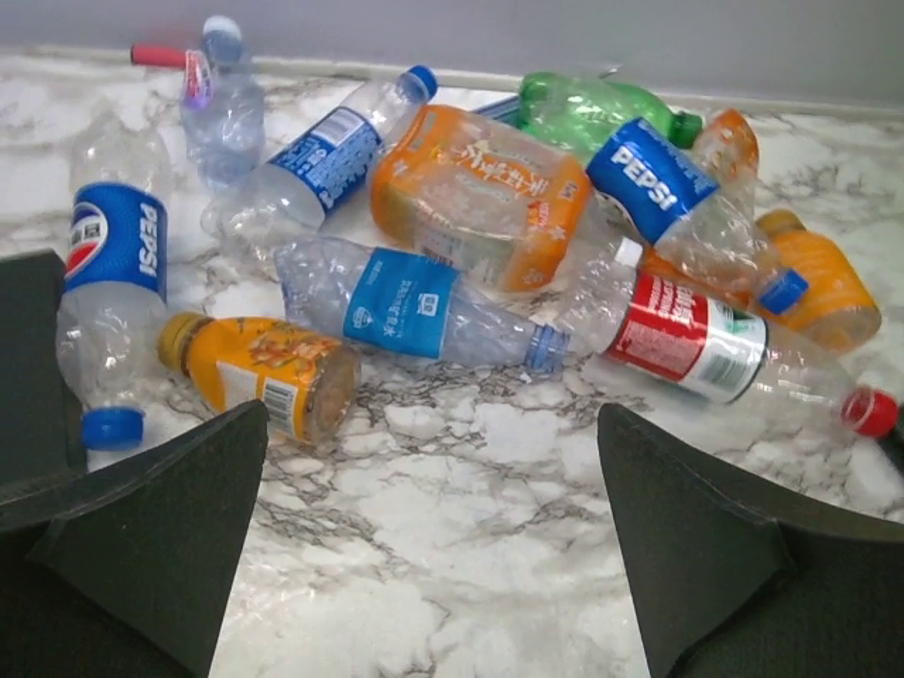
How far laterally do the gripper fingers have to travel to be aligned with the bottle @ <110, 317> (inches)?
left by 7.9

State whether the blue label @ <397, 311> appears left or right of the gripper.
left

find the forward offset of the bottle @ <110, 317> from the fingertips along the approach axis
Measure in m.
0.144

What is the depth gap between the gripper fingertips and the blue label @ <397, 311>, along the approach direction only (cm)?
16.0

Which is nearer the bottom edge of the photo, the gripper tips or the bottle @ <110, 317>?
the gripper tips

